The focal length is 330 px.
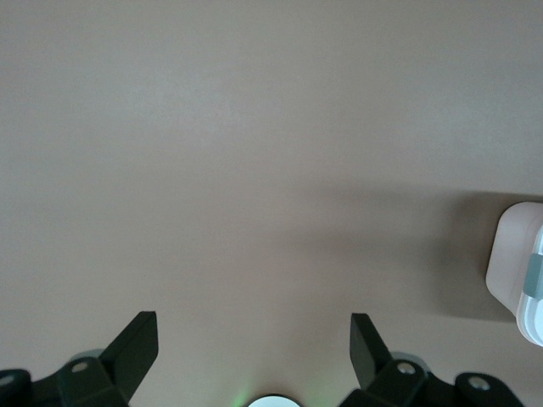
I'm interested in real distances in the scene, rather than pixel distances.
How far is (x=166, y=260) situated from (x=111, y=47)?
40.7 cm

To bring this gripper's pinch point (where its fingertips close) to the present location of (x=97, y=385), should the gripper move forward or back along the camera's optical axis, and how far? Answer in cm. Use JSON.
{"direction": "back", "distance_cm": 6.7}

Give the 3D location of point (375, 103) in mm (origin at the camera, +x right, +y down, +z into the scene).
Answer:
(181, -186, 585)

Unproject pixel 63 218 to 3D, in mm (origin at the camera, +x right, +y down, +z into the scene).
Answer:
(-417, 22, 645)

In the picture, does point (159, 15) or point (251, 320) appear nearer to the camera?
point (159, 15)

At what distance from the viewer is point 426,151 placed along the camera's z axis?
60.0cm

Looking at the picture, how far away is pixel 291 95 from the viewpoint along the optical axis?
58.7cm

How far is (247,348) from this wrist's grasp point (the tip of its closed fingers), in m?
0.58

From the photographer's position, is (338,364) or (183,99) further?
(338,364)

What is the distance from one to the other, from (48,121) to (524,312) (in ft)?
2.86

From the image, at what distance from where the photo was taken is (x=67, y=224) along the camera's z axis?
648 mm

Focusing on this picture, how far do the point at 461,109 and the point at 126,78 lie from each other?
0.60 meters

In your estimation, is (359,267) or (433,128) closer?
(433,128)

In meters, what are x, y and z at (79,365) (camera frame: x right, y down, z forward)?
(-0.062, 0.050, 0.103)

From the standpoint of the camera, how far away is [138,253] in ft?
2.15

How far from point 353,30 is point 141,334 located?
1.933ft

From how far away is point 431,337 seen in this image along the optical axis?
0.68m

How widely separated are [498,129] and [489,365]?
485mm

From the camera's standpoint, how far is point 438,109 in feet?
1.92

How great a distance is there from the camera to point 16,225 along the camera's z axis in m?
0.65

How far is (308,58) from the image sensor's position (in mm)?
574

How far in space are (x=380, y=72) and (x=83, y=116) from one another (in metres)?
0.55

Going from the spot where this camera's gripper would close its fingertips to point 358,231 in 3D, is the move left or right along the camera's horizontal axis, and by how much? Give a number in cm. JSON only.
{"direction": "right", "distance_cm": 17.3}

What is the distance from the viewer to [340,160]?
1.994 ft

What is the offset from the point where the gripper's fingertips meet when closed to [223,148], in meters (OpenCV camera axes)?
(-0.083, -0.170, 0.445)
